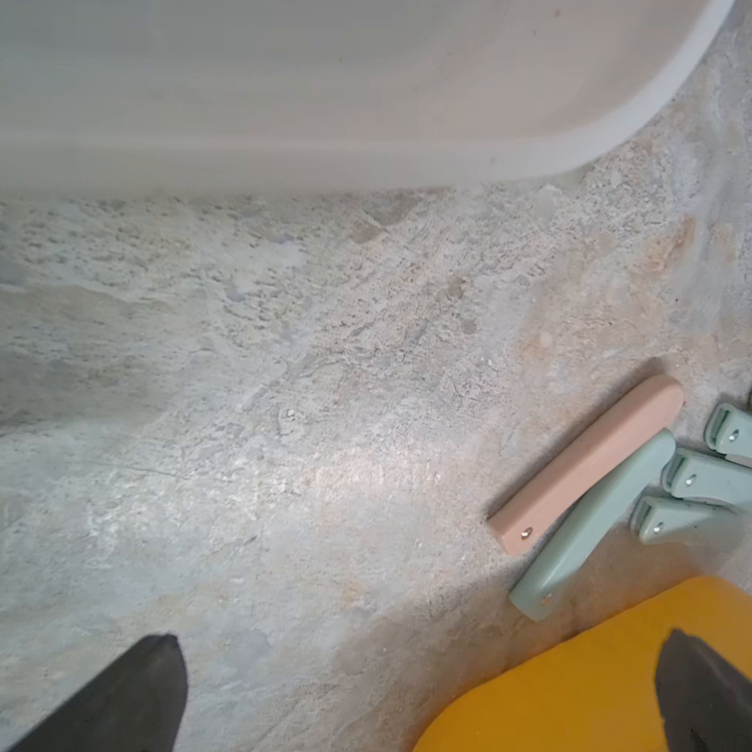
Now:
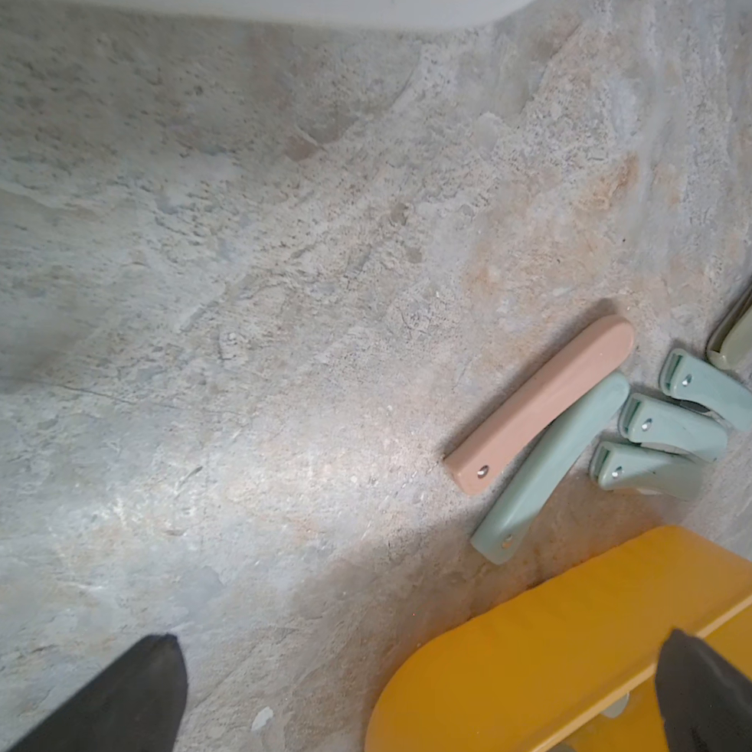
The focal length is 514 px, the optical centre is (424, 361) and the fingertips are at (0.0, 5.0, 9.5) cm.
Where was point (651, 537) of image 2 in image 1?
[686, 587]
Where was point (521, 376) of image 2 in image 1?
[567, 437]
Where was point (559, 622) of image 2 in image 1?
[592, 674]
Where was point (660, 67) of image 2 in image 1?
[722, 129]
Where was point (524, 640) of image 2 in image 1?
[557, 691]
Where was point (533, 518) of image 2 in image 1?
[573, 574]
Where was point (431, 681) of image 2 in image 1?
[465, 732]
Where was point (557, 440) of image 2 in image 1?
[600, 499]
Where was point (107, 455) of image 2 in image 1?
[168, 529]
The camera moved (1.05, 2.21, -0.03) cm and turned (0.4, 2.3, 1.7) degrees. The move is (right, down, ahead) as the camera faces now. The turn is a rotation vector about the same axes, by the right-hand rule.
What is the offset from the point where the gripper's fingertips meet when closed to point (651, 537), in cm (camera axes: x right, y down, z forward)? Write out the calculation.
Match in image 1: (686, 587)
Lens distortion: small
With the camera's turn undone = (686, 587) rotated by (-0.4, -2.3, -1.7) degrees = (668, 579)
Disparity in y = 579 − 537 = 42 px
Pixels from centre = 579 − 361 = 218 px
Depth = (focal length × move down − pixels from centre × move ahead) ÷ disparity = (514 × 2.21 − 218 × (-0.03)) ÷ 42 = (1135.94 − (-6.54)) ÷ 42 = 1142.48 ÷ 42 = 27.2 cm
Right of the camera ≈ 12.0 cm
Down from the camera ≈ 8.6 cm
From the fingertips = (right, down, depth) − fingertips = (12.0, 8.6, 27.2) − (0.0, 5.0, 9.5) = (12.0, 3.6, 17.7) cm
Would the fingertips close on that exact spot? no
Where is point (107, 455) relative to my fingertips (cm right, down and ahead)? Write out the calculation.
Match in image 1: (168, 529)
Lens distortion: small
With the camera's turn undone = (168, 529) rotated by (-0.4, -2.3, -1.7) degrees = (146, 545)
Disparity in y = 545 − 455 = 90 px
Pixels from centre = 545 − 361 = 184 px
Depth = (focal length × move down − pixels from centre × move ahead) ÷ disparity = (514 × 2.21 − 184 × (-0.03)) ÷ 90 = (1135.94 − (-5.52)) ÷ 90 = 1141.46 ÷ 90 = 12.7 cm
Right of the camera = (x − centre x) × depth ÷ focal length = (107 − 424) × 12.7 ÷ 514 = -7.8 cm
Down from the camera = (y − centre y) × depth ÷ focal length = (455 − 361) × 12.7 ÷ 514 = 2.3 cm
From the fingertips = (right, down, depth) − fingertips = (-7.8, 2.3, 12.7) − (0.0, 5.0, 9.5) = (-7.8, -2.7, 3.2) cm
Would the fingertips close on that exact spot? no
